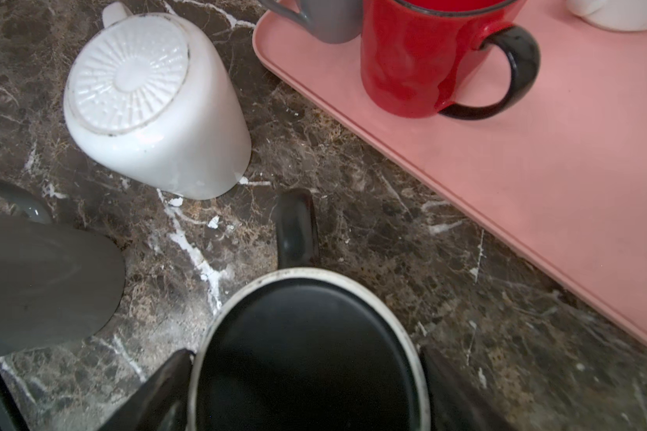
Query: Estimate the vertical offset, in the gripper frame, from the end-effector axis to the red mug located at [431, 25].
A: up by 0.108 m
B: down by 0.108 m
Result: A
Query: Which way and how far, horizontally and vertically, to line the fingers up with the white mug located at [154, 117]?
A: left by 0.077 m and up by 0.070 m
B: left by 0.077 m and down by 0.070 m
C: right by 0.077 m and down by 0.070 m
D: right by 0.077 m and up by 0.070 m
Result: A
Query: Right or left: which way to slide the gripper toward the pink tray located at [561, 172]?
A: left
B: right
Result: B
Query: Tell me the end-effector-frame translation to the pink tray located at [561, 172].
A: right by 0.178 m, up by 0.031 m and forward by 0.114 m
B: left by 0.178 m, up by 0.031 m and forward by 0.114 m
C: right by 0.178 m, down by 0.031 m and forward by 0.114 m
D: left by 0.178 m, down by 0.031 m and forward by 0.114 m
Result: A
